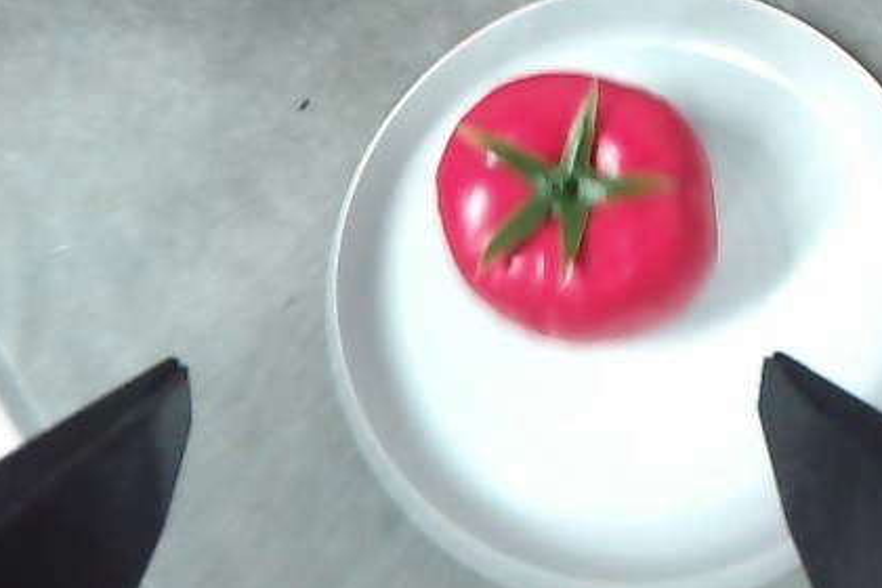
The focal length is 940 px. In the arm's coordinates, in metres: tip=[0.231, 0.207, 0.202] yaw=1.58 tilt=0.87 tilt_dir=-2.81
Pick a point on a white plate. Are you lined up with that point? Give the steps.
White plate: pixel (595, 475)
Where the gripper would land, going straight down: (687, 507)
Offset right in the picture ≈ -0.026 m
Offset up in the picture ≈ 0.008 m
Picture right, in the arm's axes = (cos(yaw), sin(yaw)) = (cos(1.58), sin(1.58)) = (-0.009, 1.000)
Picture up, in the arm's axes = (-sin(yaw), cos(yaw)) = (-1.000, -0.009)
Move = offset right · picture right + offset up · picture up = -0.026 · (-0.009, 1.000) + 0.008 · (-1.000, -0.009) = (-0.008, -0.026) m
Goal = tip + move = (0.231, 0.207) + (-0.008, -0.026) = (0.223, 0.181) m
Distance to move = √((-0.008)² + (-0.026)²) = 0.027 m
Lined up (within 0.02 m)? 0.027 ≥ 0.02, so no
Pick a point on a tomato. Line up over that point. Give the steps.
Tomato: pixel (576, 194)
Where the gripper would land, going straight down: (687, 507)
Offset right in the picture ≈ -0.013 m
Offset up in the picture ≈ 0.072 m
Picture right, in the arm's axes = (cos(yaw), sin(yaw)) = (cos(1.58), sin(1.58)) = (-0.009, 1.000)
Picture up, in the arm's axes = (-sin(yaw), cos(yaw)) = (-1.000, -0.009)
Move = offset right · picture right + offset up · picture up = -0.013 · (-0.009, 1.000) + 0.072 · (-1.000, -0.009) = (-0.072, -0.014) m
Goal = tip + move = (0.231, 0.207) + (-0.072, -0.014) = (0.159, 0.193) m
Distance to move = √((-0.072)² + (-0.014)²) = 0.073 m
Lined up before moving (within 0.02 m)? 0.073 ≥ 0.02, so no
